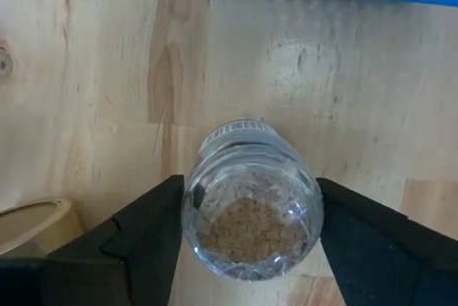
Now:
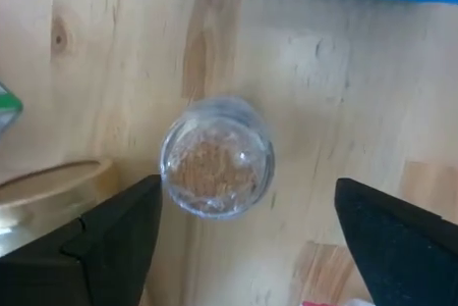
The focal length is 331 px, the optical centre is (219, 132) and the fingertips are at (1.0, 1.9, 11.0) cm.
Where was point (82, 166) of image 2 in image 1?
[39, 208]
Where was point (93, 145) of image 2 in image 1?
[52, 182]
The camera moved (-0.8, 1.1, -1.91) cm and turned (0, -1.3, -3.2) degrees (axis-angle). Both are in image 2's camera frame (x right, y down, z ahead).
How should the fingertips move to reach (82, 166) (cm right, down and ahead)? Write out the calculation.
Same point in image 1: (39, 208)
Lens distortion: small
With the camera's turn undone = (39, 208) rotated by (0, 1.3, 3.2) degrees = (45, 197)
Parallax in x = 45 - 82 = -37 px
Pixels from centre = 45 - 219 = -174 px
Depth = (focal length * move right - pixels from centre * move ahead) / parallax = (331 * (-0.8) - (-174) * (-1.91)) / (-37) = (-264.8 - 332.34) / (-37) = -597.14 / (-37) = 16.1 cm
Right of the camera = (x - centre x) * depth / focal length = (82 - 219) * 16.1 / 331 = -6.7 cm
Down from the camera = (y - centre y) * depth / focal length = (166 - 132) * 16.1 / 331 = 1.7 cm
Offset = (right, down, depth) - fingertips = (-6.7, 1.7, 16.1) - (1.0, 1.9, 11.0) = (-7.7, -0.2, 5.1) cm
Would closing now pinch that exact spot? no
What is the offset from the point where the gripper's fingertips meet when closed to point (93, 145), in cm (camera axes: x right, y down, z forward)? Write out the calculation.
Same point in image 1: (52, 182)
Lens distortion: small
With the camera's turn undone = (52, 182) rotated by (0, 1.3, 3.2) degrees = (59, 172)
Parallax in x = 59 - 93 = -34 px
Pixels from centre = 59 - 219 = -160 px
Depth = (focal length * move right - pixels from centre * move ahead) / parallax = (331 * (-0.8) - (-160) * (-1.91)) / (-34) = (-264.8 - 305.6) / (-34) = -570.4 / (-34) = 16.8 cm
Right of the camera = (x - centre x) * depth / focal length = (93 - 219) * 16.8 / 331 = -6.4 cm
Down from the camera = (y - centre y) * depth / focal length = (145 - 132) * 16.8 / 331 = 0.7 cm
Offset = (right, down, depth) - fingertips = (-6.4, 0.7, 16.8) - (1.0, 1.9, 11.0) = (-7.4, -1.2, 5.8) cm
Would closing now pinch that exact spot? no
